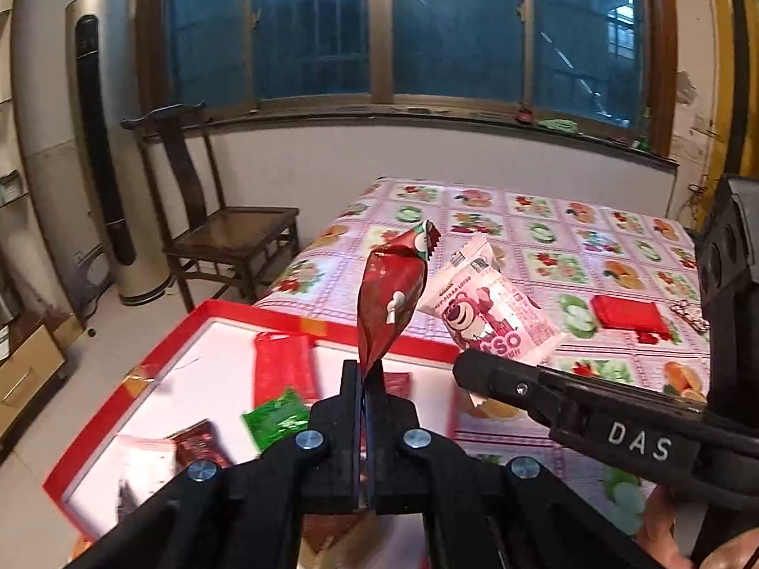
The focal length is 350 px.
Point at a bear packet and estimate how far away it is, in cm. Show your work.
Pixel: (487, 310)
Edge pixels: (459, 347), (518, 288)
Span in pixels = sqrt((518 - 459)^2 + (347 - 288)^2) = 83 px
Real span ≈ 4.0 cm
Depth = focal length * real span / span in pixels = 350 * 4.0 / 83 = 16.9 cm
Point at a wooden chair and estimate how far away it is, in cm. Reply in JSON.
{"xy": [230, 237], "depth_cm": 116.7}
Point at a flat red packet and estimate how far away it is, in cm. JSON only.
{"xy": [626, 310], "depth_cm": 32.6}
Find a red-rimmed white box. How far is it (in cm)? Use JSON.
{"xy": [230, 310], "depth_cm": 32.7}
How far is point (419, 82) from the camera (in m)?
1.270
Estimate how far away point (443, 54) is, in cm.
117.9
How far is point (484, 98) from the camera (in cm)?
122.8
